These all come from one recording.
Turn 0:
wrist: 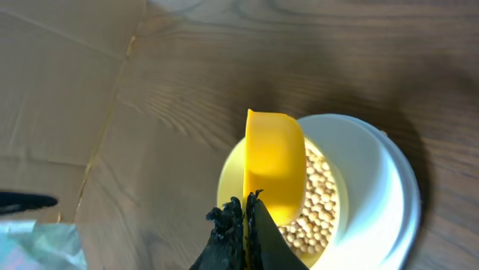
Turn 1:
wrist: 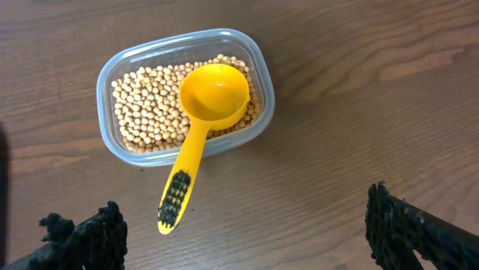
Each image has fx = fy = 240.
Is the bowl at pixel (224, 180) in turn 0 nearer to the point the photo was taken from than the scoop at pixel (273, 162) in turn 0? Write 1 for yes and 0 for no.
0

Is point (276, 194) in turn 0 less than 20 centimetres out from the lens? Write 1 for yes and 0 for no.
1

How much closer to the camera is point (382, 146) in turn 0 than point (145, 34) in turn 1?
14.0 centimetres.

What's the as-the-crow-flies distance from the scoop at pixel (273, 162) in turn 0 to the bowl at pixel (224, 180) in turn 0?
About 12.5 centimetres.

